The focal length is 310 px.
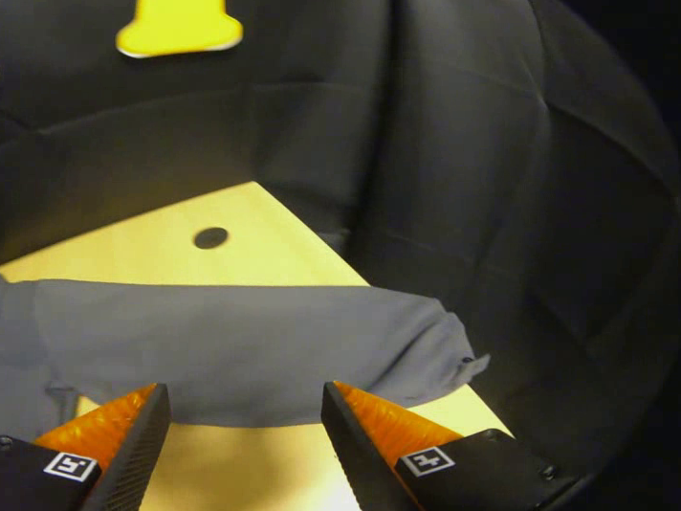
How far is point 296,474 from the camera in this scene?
20.0 cm

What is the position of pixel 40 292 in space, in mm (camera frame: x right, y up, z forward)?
(-384, -58, 254)

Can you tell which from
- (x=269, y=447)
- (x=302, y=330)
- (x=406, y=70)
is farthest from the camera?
(x=406, y=70)

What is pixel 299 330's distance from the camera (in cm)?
30.2

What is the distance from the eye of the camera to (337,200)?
676 millimetres

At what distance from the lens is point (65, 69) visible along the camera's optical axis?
19.4 centimetres

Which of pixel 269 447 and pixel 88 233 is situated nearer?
pixel 269 447

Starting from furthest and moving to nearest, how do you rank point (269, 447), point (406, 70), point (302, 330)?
point (406, 70), point (302, 330), point (269, 447)

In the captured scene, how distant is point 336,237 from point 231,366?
1.680 ft

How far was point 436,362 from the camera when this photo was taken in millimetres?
284

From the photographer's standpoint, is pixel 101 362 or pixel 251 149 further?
pixel 251 149

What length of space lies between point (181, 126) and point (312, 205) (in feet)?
1.14

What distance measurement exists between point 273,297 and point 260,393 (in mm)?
120

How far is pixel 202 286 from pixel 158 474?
9.38 inches

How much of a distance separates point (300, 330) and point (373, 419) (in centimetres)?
20.3

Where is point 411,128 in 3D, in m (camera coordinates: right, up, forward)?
(0.149, 0.256, 0.517)

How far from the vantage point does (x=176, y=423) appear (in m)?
0.21

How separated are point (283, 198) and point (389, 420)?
590 millimetres

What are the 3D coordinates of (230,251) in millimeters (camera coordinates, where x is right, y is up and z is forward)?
(-159, 7, 426)

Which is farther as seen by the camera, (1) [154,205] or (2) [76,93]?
(1) [154,205]

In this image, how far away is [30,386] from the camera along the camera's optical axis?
165 millimetres

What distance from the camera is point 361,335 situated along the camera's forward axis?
0.31 meters

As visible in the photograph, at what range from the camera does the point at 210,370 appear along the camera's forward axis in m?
0.25
